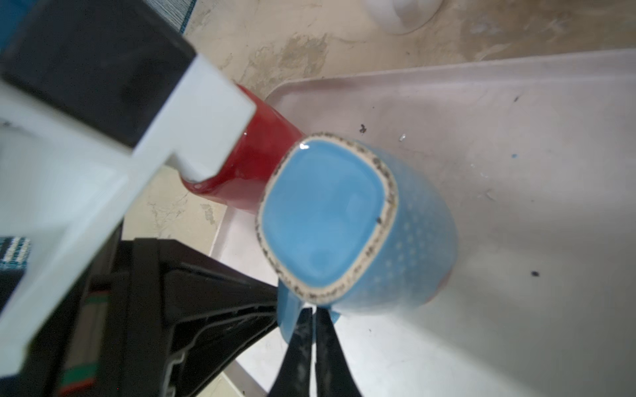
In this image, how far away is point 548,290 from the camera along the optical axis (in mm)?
114

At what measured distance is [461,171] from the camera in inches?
5.82

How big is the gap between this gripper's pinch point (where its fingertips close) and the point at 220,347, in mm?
57

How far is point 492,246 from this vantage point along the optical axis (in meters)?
0.130

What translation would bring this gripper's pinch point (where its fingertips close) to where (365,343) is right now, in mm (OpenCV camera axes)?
(34, 43, 57)

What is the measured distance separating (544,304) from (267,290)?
0.470 ft

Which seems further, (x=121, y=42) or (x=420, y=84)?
(x=420, y=84)

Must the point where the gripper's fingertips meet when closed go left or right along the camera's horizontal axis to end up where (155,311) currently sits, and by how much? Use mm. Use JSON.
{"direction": "left", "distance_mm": 50}

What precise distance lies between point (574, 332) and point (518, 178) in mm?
75

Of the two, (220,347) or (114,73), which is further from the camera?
(220,347)

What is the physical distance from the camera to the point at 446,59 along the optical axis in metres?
0.173

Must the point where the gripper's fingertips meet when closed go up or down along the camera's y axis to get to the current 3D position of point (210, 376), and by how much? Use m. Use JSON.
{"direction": "down", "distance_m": 0.032}

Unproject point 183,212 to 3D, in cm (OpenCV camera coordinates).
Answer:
(-19.0, 2.2, 32.2)

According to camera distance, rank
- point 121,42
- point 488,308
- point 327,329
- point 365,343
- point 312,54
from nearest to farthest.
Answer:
point 121,42, point 327,329, point 488,308, point 365,343, point 312,54

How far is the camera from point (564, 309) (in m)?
0.110

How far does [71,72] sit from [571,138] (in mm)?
209

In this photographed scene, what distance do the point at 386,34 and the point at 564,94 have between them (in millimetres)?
141

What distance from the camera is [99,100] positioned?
0.172 feet

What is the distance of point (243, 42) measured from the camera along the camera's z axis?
1.144 feet

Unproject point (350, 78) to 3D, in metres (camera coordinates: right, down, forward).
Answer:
(0.033, -0.103, 0.207)

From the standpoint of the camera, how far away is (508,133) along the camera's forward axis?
0.455 feet

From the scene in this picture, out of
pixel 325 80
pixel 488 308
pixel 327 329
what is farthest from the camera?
pixel 325 80

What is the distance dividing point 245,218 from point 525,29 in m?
0.270

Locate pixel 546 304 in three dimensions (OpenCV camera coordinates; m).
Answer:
(0.118, 0.051, 0.113)

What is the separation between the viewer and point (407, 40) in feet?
0.641

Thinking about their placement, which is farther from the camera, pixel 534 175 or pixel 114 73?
pixel 534 175

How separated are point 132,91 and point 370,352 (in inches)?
6.89
